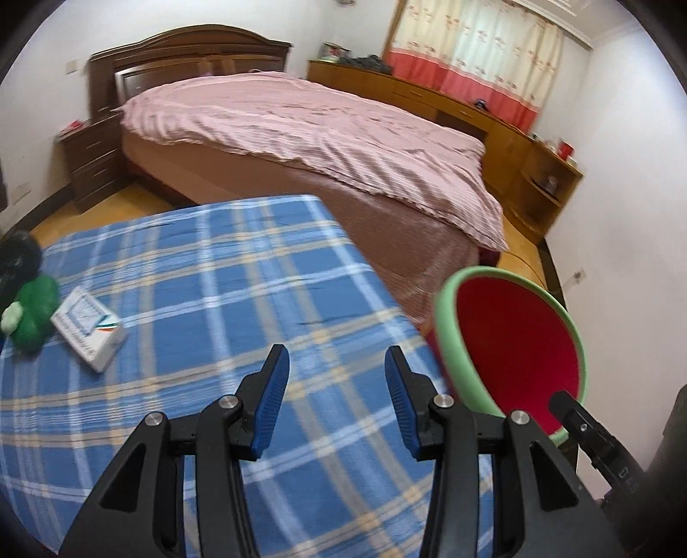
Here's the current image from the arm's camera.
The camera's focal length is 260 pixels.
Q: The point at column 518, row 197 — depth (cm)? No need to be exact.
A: 199 cm.
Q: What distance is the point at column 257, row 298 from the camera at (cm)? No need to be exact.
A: 23 cm.
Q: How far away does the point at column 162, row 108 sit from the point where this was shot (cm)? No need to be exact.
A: 91 cm.
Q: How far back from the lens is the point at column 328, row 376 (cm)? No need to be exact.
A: 20 cm.
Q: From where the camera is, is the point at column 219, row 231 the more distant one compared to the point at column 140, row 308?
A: Yes.
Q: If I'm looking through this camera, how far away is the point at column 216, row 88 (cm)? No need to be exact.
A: 122 cm.
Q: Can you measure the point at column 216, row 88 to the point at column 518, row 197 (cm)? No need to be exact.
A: 264 cm.
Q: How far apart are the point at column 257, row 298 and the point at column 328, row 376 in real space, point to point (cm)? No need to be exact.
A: 10 cm.
